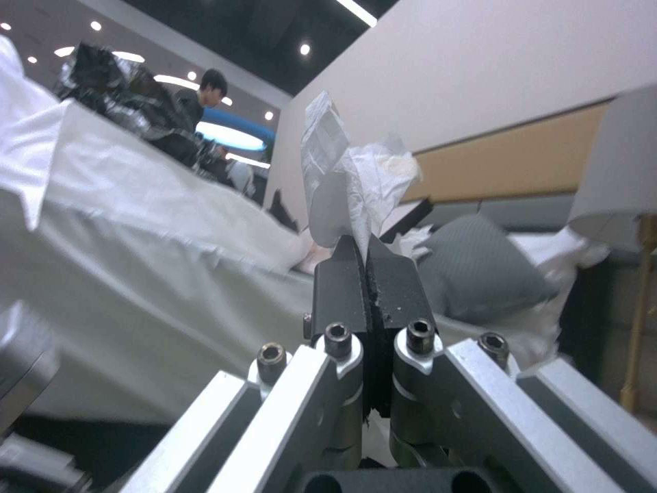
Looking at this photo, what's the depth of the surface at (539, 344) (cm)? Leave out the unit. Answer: 79.5
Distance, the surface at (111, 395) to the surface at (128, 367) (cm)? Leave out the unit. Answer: 2.9
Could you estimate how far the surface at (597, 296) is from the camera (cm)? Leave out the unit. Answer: 90.1
